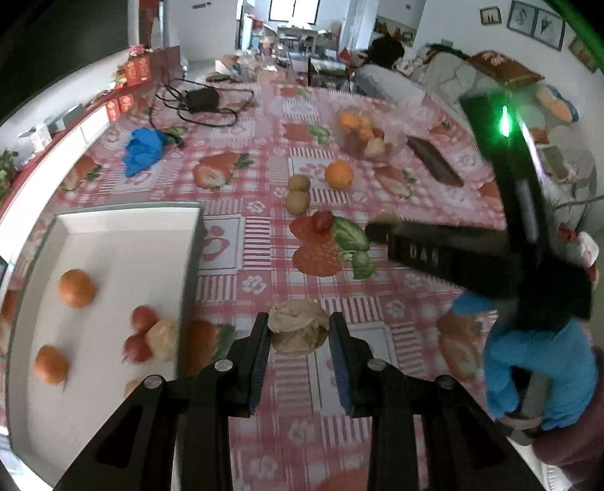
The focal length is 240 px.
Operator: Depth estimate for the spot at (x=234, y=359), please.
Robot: 78 millimeters.
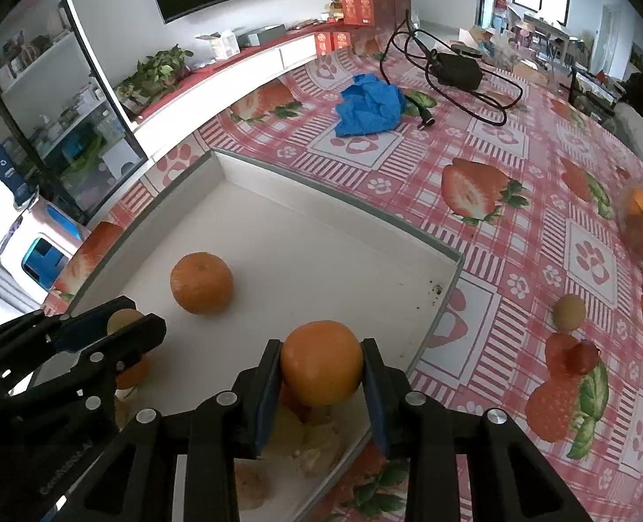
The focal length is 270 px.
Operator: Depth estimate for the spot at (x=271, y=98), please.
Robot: 276 millimeters.
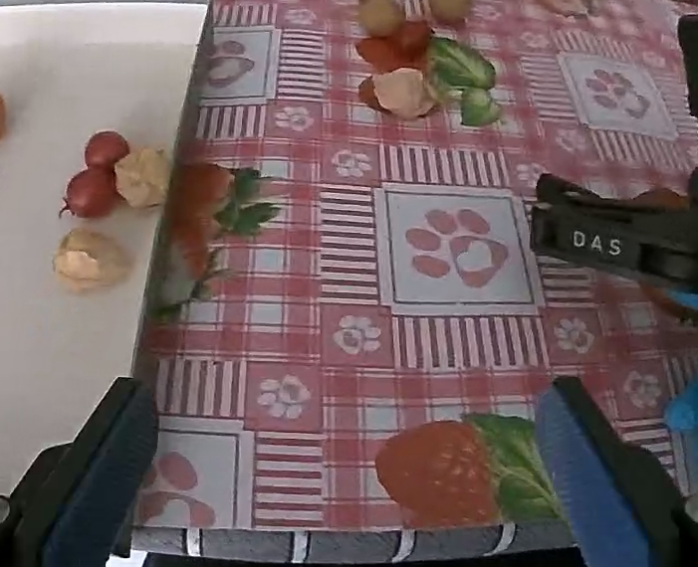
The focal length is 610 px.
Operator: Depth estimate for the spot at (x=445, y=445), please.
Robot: 233 millimeters.
